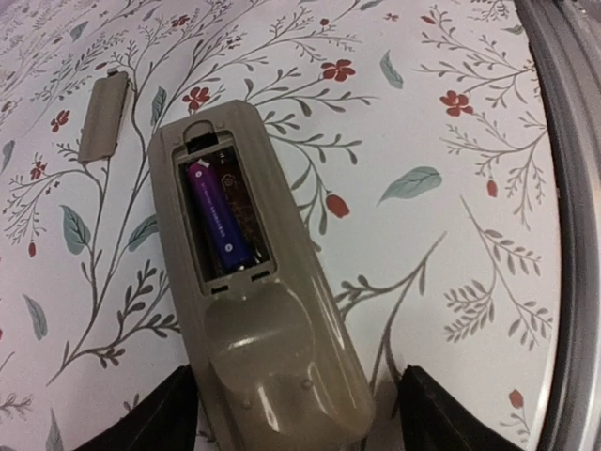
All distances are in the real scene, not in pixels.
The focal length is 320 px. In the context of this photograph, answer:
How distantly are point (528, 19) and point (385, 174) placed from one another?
8.72 inches

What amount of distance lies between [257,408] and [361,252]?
2.54 inches

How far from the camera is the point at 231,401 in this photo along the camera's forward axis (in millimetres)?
77

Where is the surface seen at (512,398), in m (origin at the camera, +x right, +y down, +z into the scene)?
(0.080, 0.066, 0.089)

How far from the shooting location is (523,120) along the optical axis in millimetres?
137

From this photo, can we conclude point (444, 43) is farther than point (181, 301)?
Yes

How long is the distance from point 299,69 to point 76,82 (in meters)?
0.153

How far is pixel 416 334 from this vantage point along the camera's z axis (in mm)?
102

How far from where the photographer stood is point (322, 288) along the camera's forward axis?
9.2 centimetres

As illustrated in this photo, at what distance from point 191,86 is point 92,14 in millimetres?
187

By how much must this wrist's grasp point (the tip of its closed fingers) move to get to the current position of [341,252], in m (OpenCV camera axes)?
(0.015, -0.041, 0.021)

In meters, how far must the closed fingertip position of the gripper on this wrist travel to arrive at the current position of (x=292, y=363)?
0.019

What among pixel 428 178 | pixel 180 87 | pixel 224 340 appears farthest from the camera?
pixel 180 87

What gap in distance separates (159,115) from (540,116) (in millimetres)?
207

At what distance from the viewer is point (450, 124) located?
136 millimetres

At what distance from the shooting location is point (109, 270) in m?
0.116

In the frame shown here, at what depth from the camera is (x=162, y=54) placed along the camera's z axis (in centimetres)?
16.8

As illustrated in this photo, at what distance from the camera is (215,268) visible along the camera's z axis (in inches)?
3.76

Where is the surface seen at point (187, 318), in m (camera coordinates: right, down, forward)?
(-0.033, 0.029, 0.089)

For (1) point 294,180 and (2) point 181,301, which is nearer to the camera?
(2) point 181,301

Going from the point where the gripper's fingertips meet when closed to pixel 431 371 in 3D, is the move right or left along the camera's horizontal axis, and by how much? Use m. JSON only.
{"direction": "right", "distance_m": 0.046}

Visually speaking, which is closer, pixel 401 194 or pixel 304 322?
pixel 304 322

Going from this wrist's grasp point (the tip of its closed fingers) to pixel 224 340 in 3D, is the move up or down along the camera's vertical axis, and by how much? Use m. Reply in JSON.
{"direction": "up", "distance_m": 0.019}

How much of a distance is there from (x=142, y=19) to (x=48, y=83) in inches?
3.40

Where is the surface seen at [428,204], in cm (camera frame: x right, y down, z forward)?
(5.2, -0.7, 12.1)

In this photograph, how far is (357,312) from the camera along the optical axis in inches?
4.19

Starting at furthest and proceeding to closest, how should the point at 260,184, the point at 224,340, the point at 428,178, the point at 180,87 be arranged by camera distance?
the point at 180,87 > the point at 428,178 > the point at 260,184 > the point at 224,340
